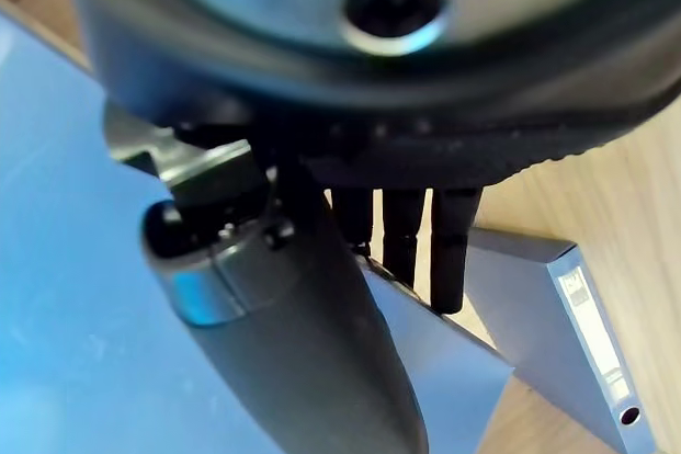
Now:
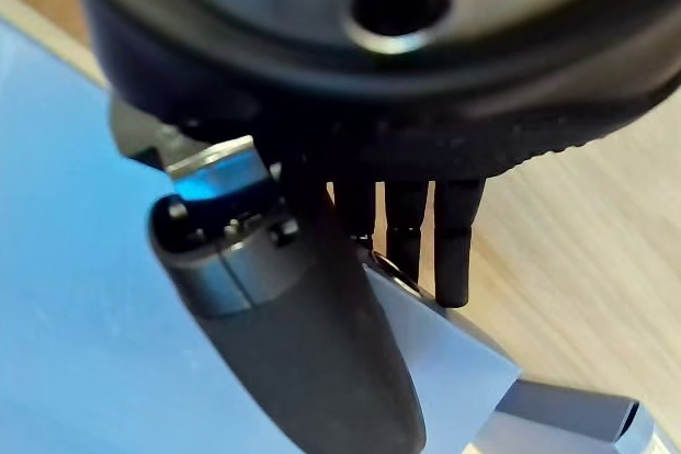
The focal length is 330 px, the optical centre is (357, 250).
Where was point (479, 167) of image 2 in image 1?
on the gripper
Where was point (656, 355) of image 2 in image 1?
[593, 216]
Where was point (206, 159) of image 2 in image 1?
moved
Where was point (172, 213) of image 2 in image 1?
on the gripper
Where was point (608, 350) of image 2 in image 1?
[565, 213]
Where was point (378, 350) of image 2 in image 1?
on the gripper
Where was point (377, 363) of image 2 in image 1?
on the gripper
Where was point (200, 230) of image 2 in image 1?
on the gripper
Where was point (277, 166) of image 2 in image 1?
on the gripper
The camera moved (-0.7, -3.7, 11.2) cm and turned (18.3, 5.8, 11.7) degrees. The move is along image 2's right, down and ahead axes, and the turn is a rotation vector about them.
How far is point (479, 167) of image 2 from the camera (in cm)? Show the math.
In image 1: it moves with the camera, so can't triangulate
Estimated depth ≈ 7.1 cm
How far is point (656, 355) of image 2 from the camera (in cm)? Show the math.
In image 1: (593, 216)
Lens distortion: small
Corrected for the turn = (593, 216) rotated by (-18.3, -5.8, -11.7) degrees = (545, 279)
Disparity in x = 545 - 656 = -111 px
Pixels from centre = 545 - 357 = 188 px
Depth = (focal length · move right - pixels from centre · move ahead) / disparity = (330 · (-0.7) - 188 · 11.2) / (-111) = (-231 - 2105.6) / (-111) = -2336.6 / (-111) = 21.1 cm
